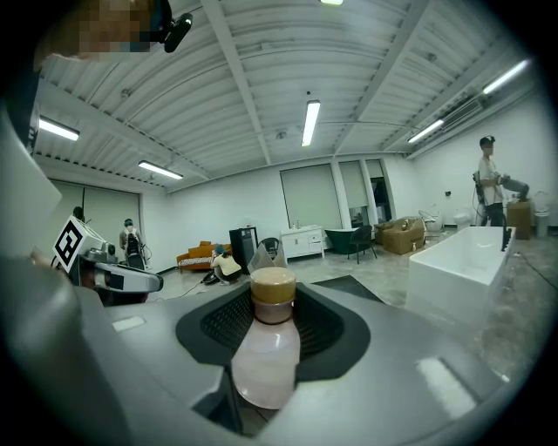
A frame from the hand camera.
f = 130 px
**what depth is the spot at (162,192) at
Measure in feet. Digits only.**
11.4

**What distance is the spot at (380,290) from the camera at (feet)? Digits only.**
4.2

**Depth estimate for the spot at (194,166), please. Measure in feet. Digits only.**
9.3

